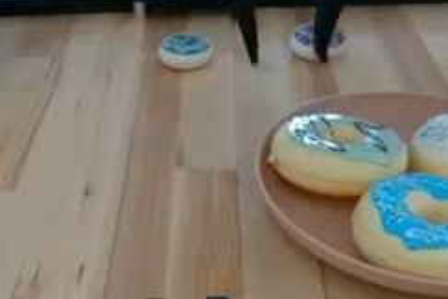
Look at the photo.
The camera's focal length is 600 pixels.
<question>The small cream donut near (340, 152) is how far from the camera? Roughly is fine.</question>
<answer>About 35 cm from the camera.</answer>
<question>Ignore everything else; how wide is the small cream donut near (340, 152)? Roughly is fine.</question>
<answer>About 8 cm across.</answer>
